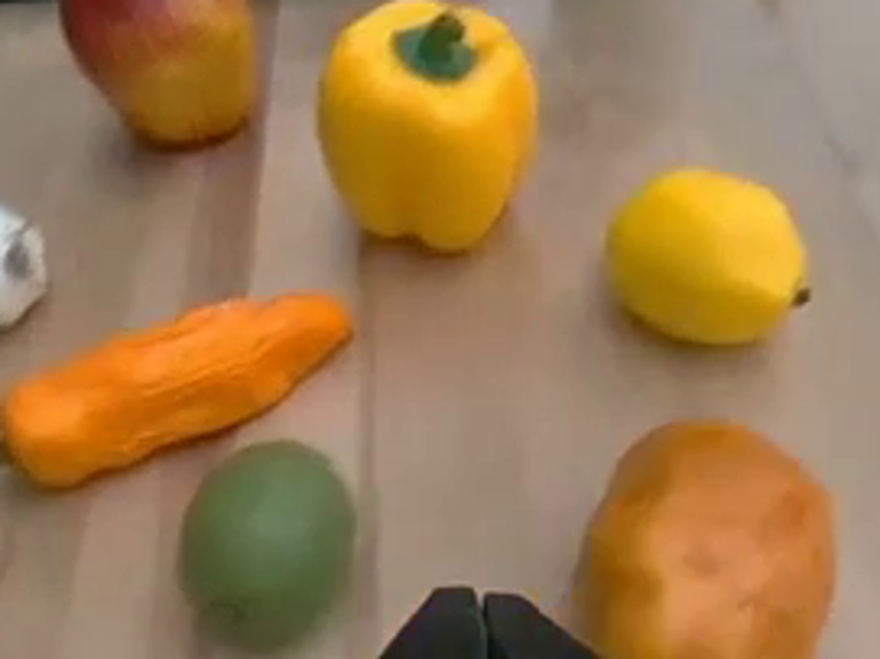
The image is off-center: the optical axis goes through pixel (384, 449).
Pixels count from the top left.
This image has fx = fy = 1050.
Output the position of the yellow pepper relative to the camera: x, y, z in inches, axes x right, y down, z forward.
(0.5, -4.8, 13.6)
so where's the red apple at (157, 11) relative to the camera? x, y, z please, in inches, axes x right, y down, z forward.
(-3.6, -6.6, 15.8)
